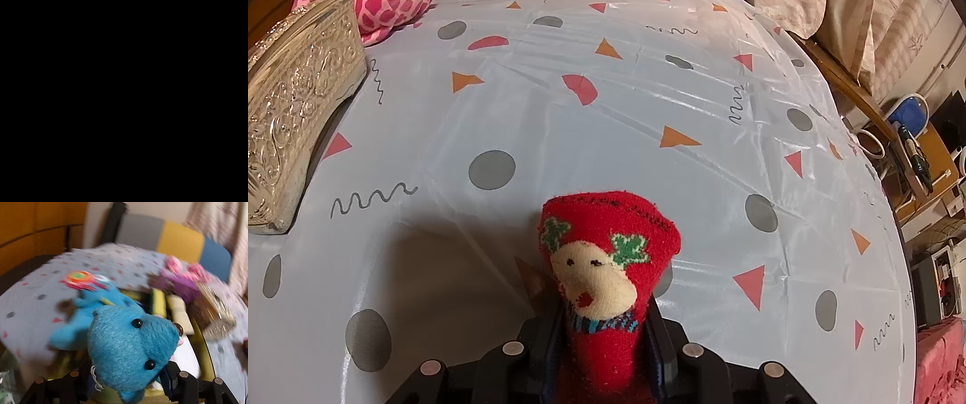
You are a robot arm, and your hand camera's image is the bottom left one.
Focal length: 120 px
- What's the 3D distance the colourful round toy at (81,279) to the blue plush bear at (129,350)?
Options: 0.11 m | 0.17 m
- 0.17 m
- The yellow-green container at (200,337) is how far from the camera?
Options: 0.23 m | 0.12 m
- 0.23 m
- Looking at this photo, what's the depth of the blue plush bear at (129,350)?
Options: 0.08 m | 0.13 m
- 0.08 m
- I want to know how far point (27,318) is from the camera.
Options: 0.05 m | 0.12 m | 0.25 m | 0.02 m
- 0.25 m
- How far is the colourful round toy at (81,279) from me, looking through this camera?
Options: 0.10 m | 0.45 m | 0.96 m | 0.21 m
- 0.21 m
